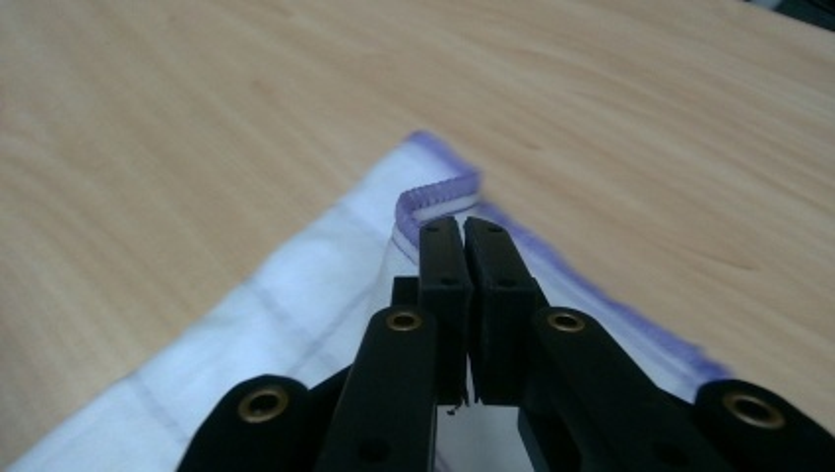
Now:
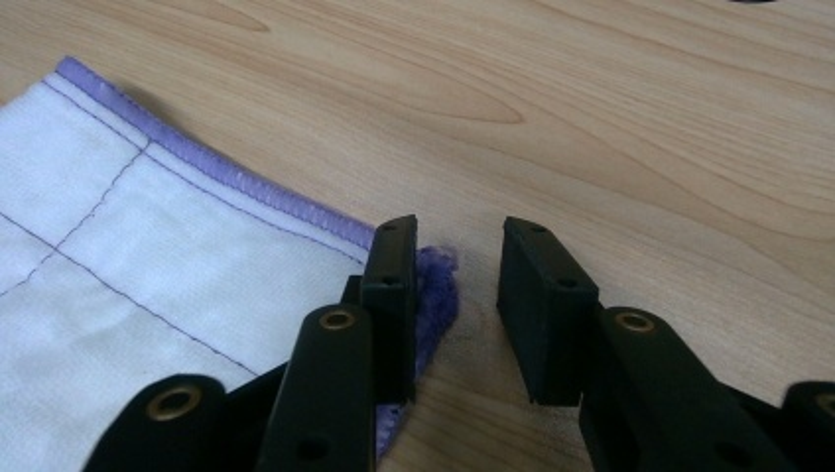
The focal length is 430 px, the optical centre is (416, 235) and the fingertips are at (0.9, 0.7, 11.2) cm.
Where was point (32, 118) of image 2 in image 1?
[391, 168]
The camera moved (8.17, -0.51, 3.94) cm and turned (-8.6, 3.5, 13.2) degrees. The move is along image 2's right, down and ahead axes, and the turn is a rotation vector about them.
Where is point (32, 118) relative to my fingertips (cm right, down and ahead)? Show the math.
In image 1: (391, 168)
Lens distortion: small
With the camera's turn undone = (391, 168) rotated by (8.6, -3.5, -13.2) degrees = (340, 111)
Shift in x = 340 - 32 = 308 px
Pixels from centre = 340 - 416 = -76 px
Depth = (focal length * move right - pixels from centre * move ahead) / shift = (430 * 8.17 - (-76) * 3.94) / 308 = (3513.1 - (-299.44)) / 308 = 3812.54 / 308 = 12.4 cm
Right of the camera = (x - centre x) * depth / focal length = (32 - 416) * 12.4 / 430 = -11.1 cm
Down from the camera = (y - centre y) * depth / focal length = (118 - 235) * 12.4 / 430 = -3.4 cm
Offset = (right, down, depth) - fingertips = (-11.1, -3.4, 12.4) - (0.9, 0.7, 11.2) = (-12.0, -4.1, 1.2) cm
Would the fingertips close on that exact spot? no
